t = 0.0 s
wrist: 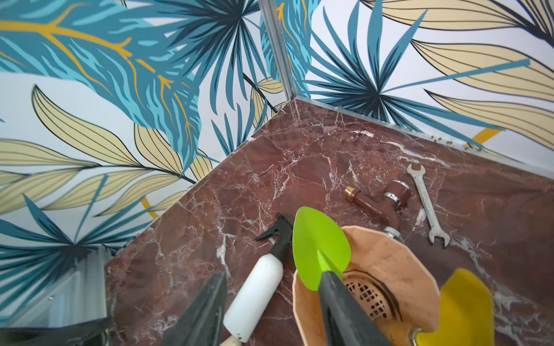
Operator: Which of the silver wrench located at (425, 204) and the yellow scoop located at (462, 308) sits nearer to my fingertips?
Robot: The yellow scoop.
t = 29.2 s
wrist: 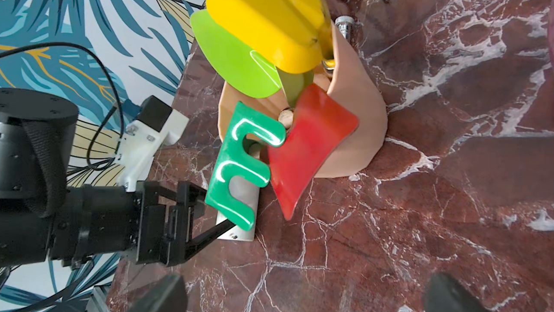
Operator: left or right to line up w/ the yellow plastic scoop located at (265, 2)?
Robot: Left.
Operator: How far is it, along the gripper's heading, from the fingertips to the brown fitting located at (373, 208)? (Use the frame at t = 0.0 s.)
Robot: 21.6 cm.
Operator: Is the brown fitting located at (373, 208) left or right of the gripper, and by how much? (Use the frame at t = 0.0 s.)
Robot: 17.6 cm right.
